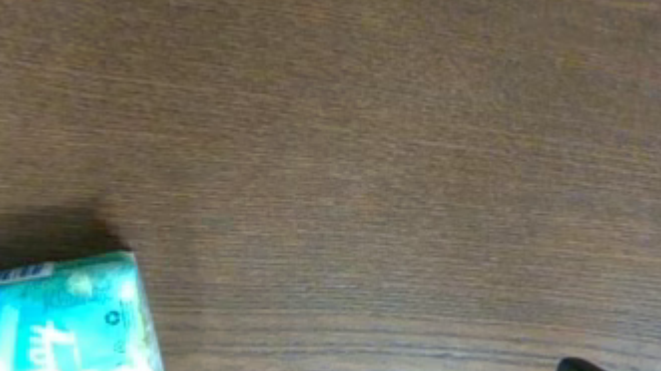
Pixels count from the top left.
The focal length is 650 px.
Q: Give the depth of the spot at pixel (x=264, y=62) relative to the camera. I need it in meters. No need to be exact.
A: 0.23 m.
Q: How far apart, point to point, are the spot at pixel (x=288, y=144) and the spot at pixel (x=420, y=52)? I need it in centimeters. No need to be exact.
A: 6 cm.
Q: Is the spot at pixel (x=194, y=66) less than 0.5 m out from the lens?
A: Yes.
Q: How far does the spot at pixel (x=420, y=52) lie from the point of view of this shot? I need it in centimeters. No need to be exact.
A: 24 cm.
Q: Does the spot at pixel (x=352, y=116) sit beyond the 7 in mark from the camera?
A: Yes.
